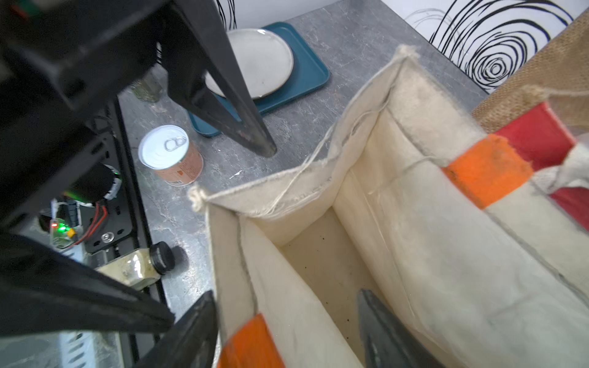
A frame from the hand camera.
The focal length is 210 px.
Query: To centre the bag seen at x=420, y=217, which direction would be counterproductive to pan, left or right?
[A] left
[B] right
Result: A
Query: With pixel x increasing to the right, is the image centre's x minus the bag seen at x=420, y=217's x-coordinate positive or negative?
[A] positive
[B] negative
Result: B
